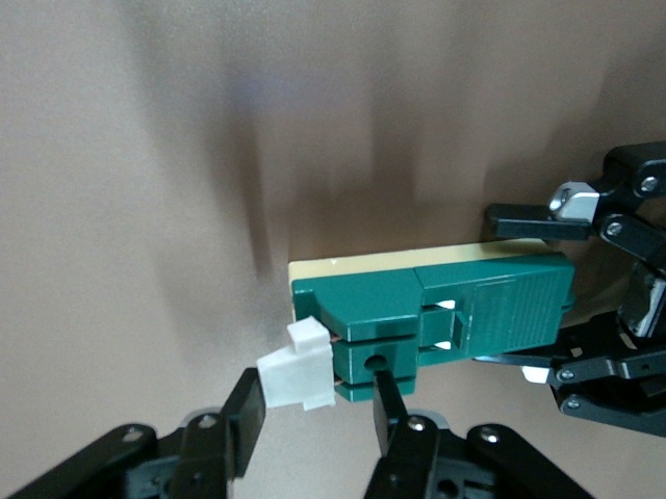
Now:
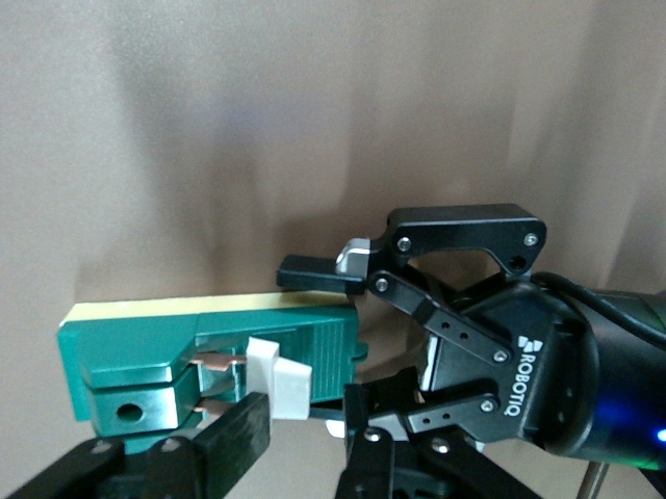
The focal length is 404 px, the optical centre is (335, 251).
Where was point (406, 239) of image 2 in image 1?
[652, 178]
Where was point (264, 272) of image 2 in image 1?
[463, 223]
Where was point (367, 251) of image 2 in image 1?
[596, 194]
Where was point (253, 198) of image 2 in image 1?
[461, 147]
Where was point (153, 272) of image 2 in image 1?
[360, 229]
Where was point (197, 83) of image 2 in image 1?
[418, 27]
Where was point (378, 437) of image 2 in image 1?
on the gripper
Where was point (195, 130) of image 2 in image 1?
[412, 79]
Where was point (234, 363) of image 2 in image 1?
[453, 314]
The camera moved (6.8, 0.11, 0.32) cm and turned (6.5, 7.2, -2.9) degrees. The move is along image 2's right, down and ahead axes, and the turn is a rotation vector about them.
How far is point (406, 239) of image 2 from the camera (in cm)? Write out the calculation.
Same point in image 1: (652, 178)
Lens distortion: small
Without the rotation = (652, 178) rotated by (-6.5, -7.2, 2.9) degrees = (576, 242)
Disparity in x = 576 − 406 = 170 px
Pixels from centre = 576 − 335 = 241 px
Depth = (focal length × move right − pixels from centre × move ahead) / disparity = (404 × 6.8 − 241 × 0.32) / 170 = (2747.2 − 77.12) / 170 = 2670.08 / 170 = 15.7 cm
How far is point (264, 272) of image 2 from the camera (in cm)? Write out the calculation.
Same point in image 1: (463, 223)
Lens distortion: small
Without the rotation = (463, 223) rotated by (-6.5, -7.2, 2.9) degrees = (409, 274)
Disparity in x = 409 − 264 = 145 px
Pixels from centre = 409 − 335 = 74 px
Depth = (focal length × move right − pixels from centre × move ahead) / disparity = (404 × 6.8 − 74 × 0.32) / 145 = (2747.2 − 23.68) / 145 = 2723.52 / 145 = 18.8 cm
